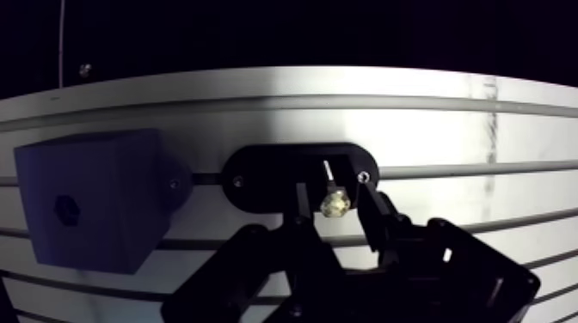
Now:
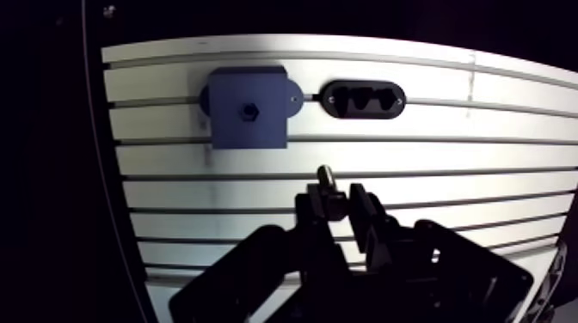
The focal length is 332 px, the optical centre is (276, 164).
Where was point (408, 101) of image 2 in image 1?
[382, 175]
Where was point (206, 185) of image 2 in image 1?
[85, 298]
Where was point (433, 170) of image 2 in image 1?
hidden
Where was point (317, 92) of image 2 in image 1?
[218, 169]
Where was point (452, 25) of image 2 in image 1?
[453, 34]
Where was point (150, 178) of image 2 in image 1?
[29, 278]
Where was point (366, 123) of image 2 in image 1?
hidden
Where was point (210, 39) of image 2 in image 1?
[63, 91]
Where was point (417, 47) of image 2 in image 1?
[394, 77]
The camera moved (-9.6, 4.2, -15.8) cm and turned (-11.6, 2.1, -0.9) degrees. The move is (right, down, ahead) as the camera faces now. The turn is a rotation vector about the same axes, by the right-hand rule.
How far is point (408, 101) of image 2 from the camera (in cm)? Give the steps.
In image 1: (382, 175)
Lens distortion: too large to triangulate
Depth by eye ~ 38.5 cm
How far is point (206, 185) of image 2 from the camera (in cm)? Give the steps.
In image 1: (85, 298)
Lens distortion: too large to triangulate
Depth by eye ~ 41.8 cm
